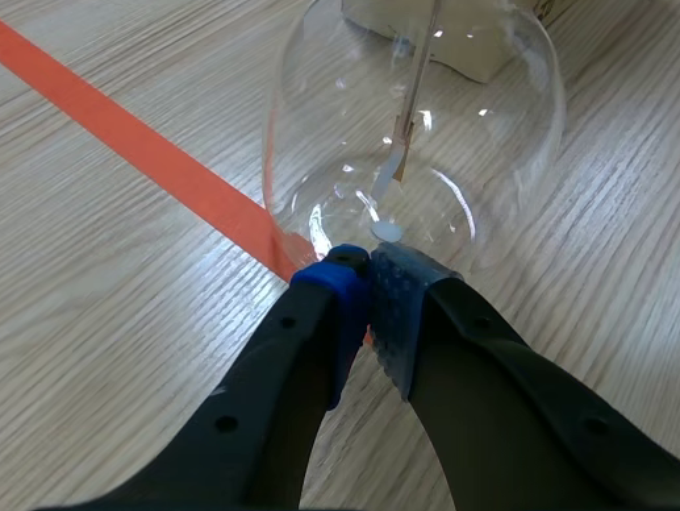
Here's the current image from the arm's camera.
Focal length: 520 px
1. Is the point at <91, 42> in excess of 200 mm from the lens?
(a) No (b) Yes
(b) Yes
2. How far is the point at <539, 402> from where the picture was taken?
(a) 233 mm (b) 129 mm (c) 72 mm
(c) 72 mm
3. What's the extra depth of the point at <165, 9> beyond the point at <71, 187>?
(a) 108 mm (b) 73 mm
(b) 73 mm
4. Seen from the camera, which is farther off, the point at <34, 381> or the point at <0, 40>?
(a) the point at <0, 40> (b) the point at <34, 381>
(a) the point at <0, 40>
